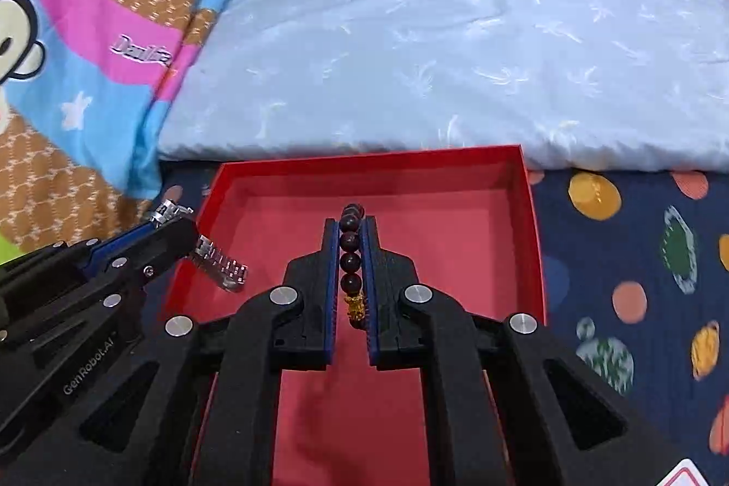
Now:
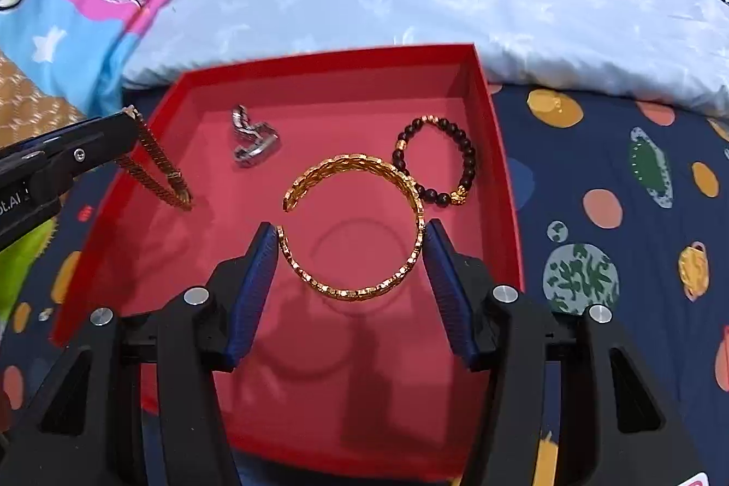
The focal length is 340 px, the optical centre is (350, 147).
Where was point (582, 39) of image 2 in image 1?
[625, 115]
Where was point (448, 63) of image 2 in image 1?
[494, 162]
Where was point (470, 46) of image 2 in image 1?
[517, 146]
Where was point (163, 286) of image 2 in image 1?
hidden
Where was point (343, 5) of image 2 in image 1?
[382, 79]
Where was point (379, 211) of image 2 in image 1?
hidden
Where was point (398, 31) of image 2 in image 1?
[442, 121]
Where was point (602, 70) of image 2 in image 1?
[641, 151]
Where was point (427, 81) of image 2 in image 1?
[471, 178]
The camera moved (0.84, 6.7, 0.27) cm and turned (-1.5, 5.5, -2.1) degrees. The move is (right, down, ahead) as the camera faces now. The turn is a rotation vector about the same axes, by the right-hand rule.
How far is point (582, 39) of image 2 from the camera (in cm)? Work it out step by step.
Same point in image 1: (625, 115)
Lens distortion: too large to triangulate
Estimated depth ≈ 22.5 cm
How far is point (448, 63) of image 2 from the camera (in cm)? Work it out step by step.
Same point in image 1: (494, 162)
Lens distortion: too large to triangulate
Estimated depth ≈ 22.8 cm
